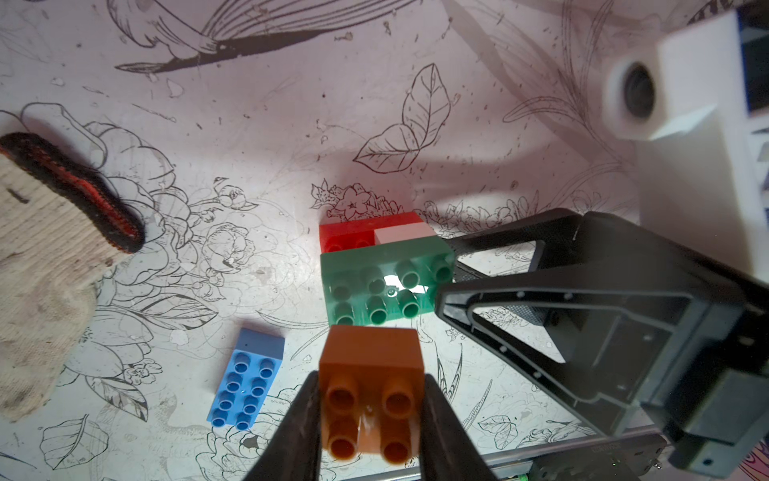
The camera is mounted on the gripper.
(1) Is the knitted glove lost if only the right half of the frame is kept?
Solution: yes
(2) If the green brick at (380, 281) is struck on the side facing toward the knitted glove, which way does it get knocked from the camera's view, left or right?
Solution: right
